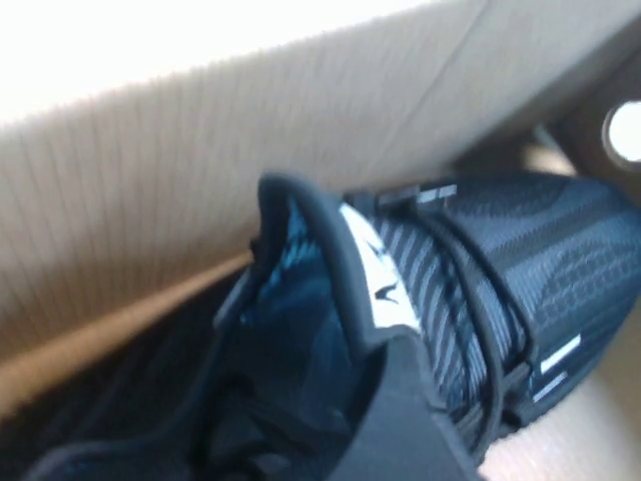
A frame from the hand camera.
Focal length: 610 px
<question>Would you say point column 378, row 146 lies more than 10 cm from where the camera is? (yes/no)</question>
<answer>Yes.</answer>
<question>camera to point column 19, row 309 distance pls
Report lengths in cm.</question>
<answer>16.9 cm.</answer>
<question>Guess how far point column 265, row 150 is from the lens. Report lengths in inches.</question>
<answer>6.2 in.</answer>
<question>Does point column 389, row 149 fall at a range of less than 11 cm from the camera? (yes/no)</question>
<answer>No.</answer>
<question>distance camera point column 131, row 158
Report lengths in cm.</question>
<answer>12.7 cm.</answer>
